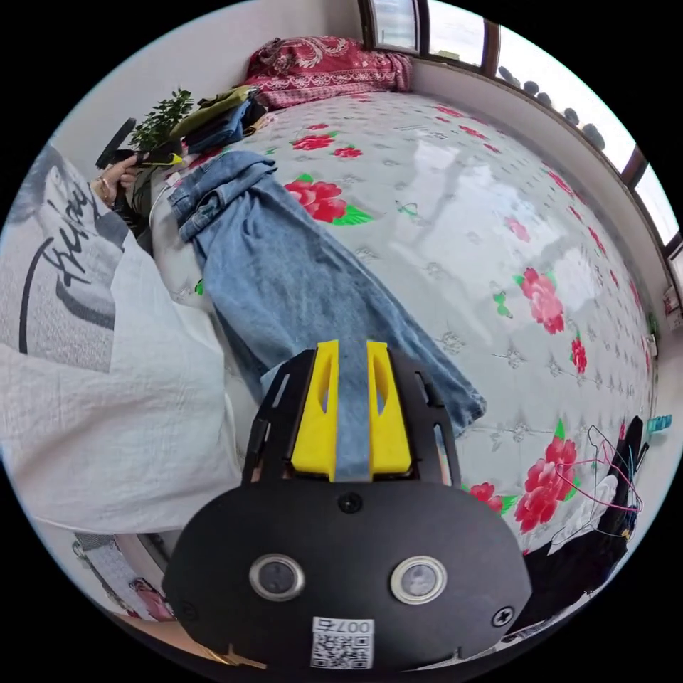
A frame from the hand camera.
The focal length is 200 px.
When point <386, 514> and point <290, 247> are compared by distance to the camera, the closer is point <386, 514>.
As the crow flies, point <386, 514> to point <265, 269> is 33 cm.
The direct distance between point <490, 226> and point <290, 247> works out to 40 cm.
